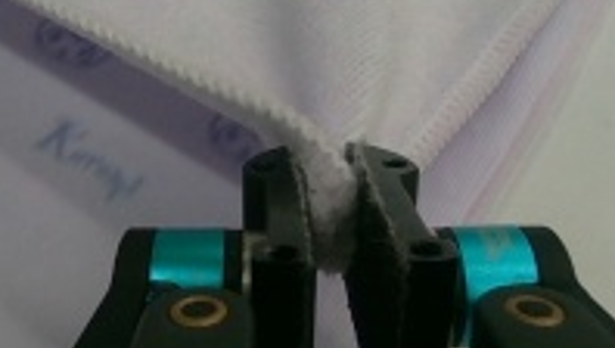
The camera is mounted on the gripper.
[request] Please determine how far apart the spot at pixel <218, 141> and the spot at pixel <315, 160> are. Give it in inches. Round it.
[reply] 2in
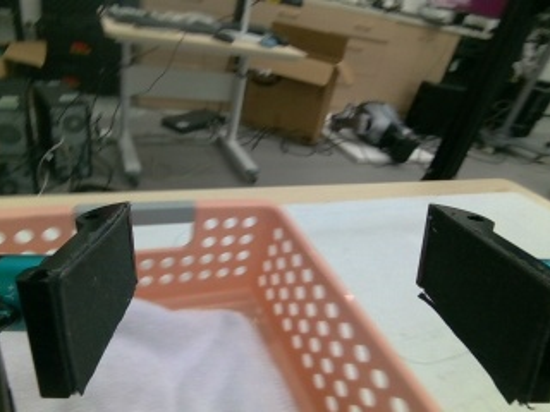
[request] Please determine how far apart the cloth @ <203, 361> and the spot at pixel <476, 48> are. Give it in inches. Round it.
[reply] 151in
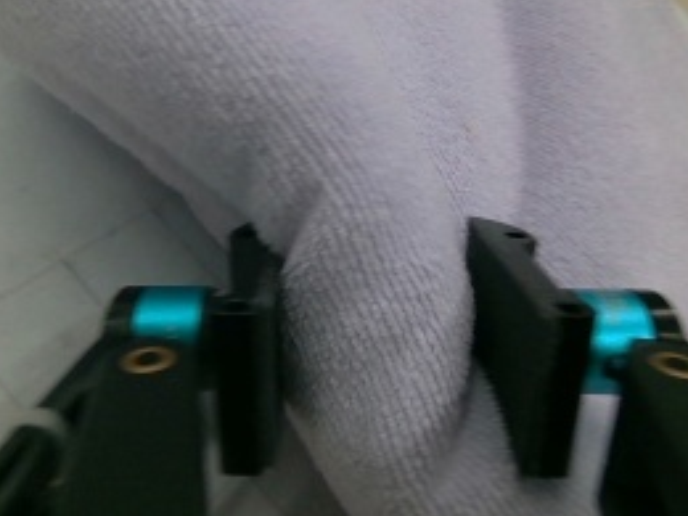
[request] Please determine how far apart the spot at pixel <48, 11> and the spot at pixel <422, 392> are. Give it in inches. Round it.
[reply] 3in
